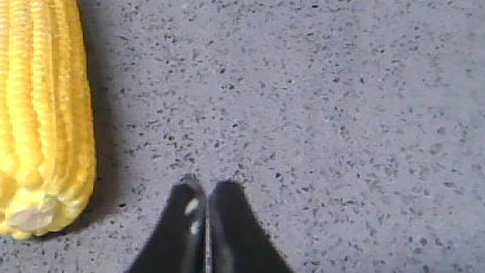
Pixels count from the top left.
Operator: What is the projected distance from the fingertips to the corn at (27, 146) along the approach direction? No need to be exact.
Robot: roughly 104 millimeters
Operator: Does the corn appear on the left or right relative to the tool tip?
Robot: left
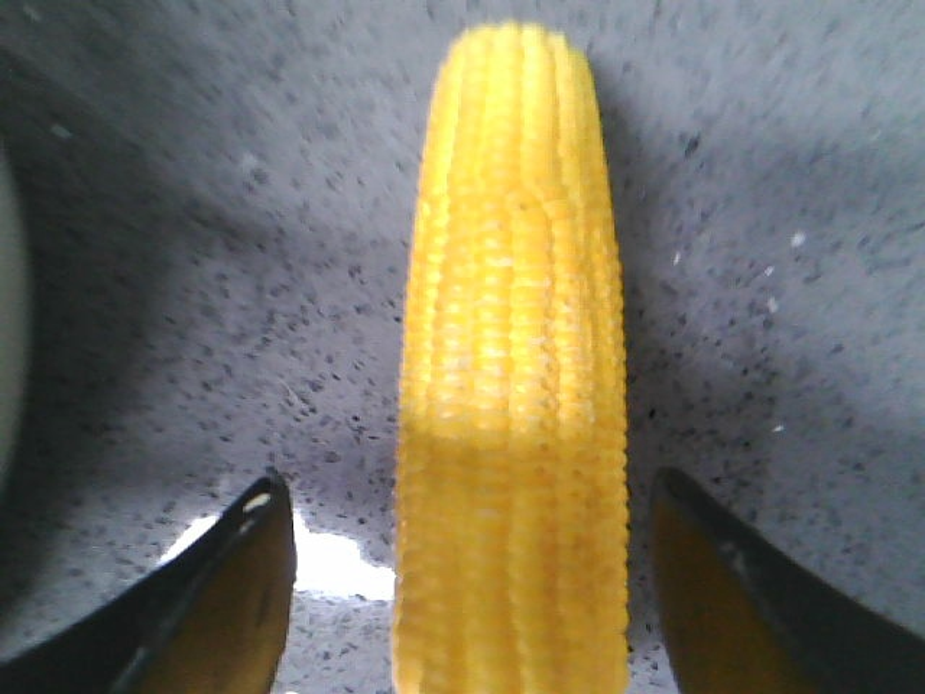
Operator: What is the projected distance from the fingertips to the corn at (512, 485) along the approach direction? No need to be exact.
Robot: roughly 17 millimeters
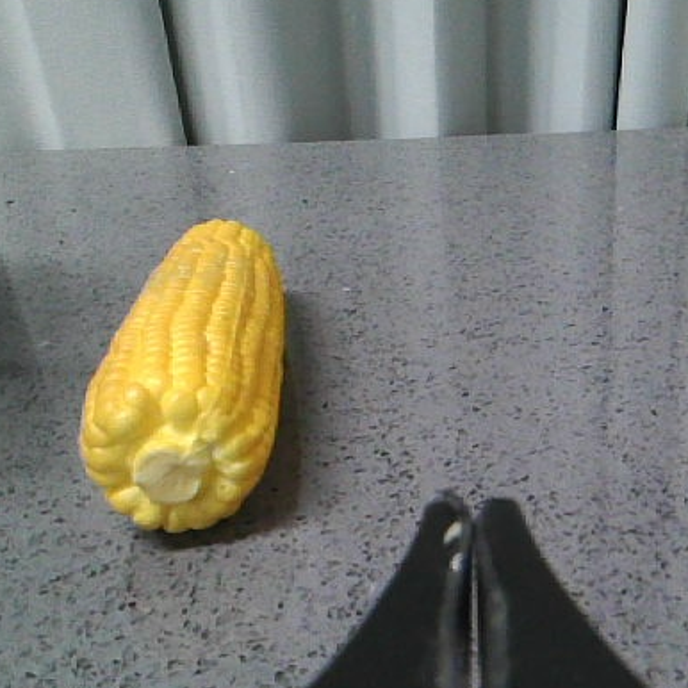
Operator: What is the projected distance from the fingertips to the corn along the approach direction? No need to be exact.
Robot: roughly 102 millimeters
